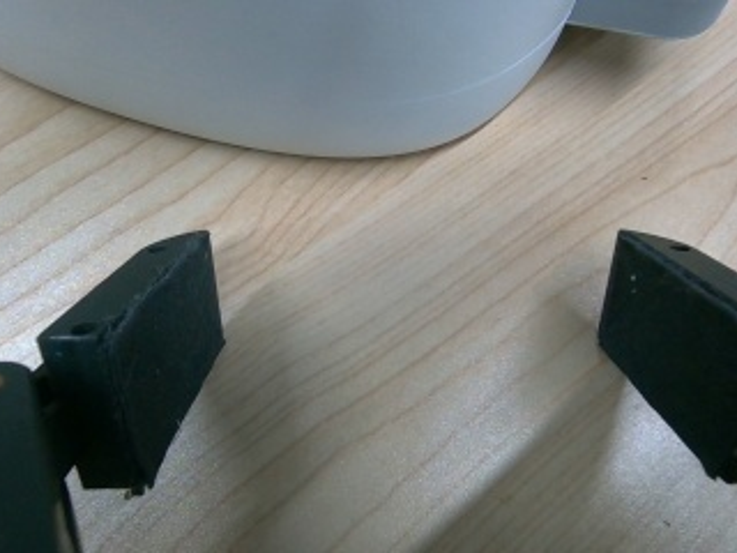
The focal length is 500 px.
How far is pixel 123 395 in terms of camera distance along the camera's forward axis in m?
0.063

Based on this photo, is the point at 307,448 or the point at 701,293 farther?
the point at 307,448

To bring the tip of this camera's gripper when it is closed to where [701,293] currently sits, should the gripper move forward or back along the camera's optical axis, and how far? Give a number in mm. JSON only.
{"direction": "back", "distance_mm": 39}

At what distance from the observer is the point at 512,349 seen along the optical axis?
10.1cm

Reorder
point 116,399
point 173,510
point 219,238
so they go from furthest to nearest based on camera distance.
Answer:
point 219,238
point 173,510
point 116,399

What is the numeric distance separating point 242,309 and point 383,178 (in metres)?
0.044

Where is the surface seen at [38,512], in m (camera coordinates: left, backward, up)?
(0.029, -0.044, -0.021)

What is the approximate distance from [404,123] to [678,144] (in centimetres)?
7.2

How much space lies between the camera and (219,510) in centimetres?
8.9

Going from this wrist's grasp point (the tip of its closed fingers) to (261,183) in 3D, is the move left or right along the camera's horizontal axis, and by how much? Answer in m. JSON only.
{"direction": "left", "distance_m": 0.032}

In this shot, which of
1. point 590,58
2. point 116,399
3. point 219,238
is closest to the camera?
point 116,399

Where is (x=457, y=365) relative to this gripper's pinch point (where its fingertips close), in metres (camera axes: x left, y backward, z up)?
(-0.011, 0.008, -0.022)

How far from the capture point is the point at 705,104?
128mm

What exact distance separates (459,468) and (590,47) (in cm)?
11.7

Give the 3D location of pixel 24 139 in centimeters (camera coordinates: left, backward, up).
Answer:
(8.4, -12.3, 3.4)

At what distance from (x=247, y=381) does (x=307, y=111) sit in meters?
0.056

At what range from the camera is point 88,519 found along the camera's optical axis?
0.089m

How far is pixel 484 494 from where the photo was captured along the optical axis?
0.294 feet

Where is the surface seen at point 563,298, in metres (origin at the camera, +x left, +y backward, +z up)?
(-0.041, -0.105, -0.005)

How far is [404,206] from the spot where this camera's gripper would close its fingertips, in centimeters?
1.4

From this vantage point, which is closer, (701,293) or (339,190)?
(701,293)

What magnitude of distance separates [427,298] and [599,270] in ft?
0.127

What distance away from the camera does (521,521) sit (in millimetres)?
87

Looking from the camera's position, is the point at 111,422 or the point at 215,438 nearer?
the point at 111,422

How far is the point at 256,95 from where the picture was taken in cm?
10.2

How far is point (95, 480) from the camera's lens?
0.066 m

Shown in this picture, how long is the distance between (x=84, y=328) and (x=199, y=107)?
63 mm
